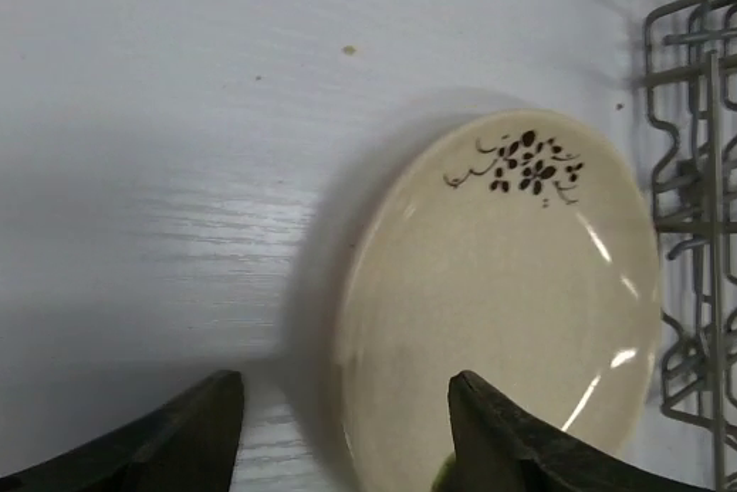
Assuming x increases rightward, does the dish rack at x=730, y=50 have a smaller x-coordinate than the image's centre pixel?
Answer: No
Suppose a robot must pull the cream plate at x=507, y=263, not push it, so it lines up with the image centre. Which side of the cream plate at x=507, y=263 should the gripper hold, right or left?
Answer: Left
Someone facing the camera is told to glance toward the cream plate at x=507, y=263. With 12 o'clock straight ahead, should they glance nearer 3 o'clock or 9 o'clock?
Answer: 9 o'clock
